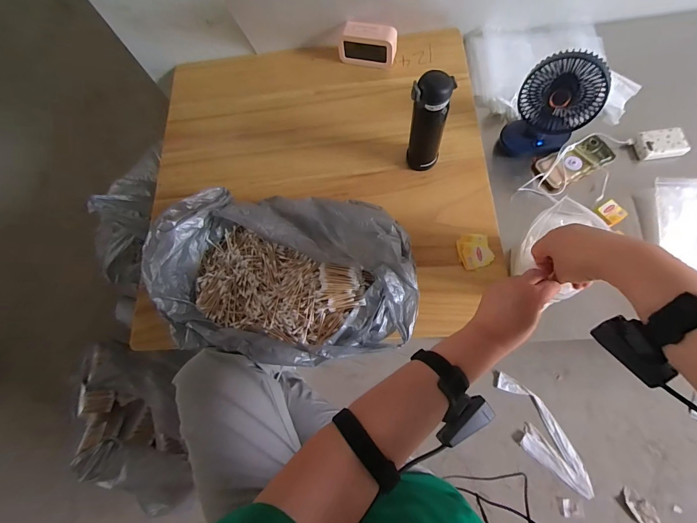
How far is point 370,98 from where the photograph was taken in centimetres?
79.5

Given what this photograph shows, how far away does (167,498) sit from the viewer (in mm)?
868

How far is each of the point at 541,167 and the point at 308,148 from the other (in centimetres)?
53.7

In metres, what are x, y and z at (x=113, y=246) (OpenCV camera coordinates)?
(-0.662, -0.043, 0.895)

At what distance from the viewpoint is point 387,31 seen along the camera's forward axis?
734mm

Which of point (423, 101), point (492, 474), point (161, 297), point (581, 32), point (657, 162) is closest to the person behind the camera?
point (423, 101)

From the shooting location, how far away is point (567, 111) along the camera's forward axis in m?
0.645

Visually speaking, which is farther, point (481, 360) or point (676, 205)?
point (676, 205)

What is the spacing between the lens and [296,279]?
2.044ft

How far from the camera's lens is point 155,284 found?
58.0 cm

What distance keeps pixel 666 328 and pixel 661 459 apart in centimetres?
99.4

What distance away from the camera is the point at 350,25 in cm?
74.4

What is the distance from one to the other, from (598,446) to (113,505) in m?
1.607

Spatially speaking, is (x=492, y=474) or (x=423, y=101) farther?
(x=492, y=474)

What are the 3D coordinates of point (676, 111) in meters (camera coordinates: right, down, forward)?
(0.765, -0.350, 0.744)

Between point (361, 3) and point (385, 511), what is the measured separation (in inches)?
38.74

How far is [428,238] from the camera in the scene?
2.182 feet

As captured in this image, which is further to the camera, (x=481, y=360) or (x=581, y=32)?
(x=581, y=32)

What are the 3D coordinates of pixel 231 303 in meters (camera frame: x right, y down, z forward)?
(-0.235, 0.085, 0.636)

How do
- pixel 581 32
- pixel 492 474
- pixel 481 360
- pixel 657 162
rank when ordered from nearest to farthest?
1. pixel 481 360
2. pixel 657 162
3. pixel 581 32
4. pixel 492 474

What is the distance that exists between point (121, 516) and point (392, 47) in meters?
1.738

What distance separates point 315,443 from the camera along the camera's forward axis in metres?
0.319

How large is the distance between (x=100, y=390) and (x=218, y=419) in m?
0.632
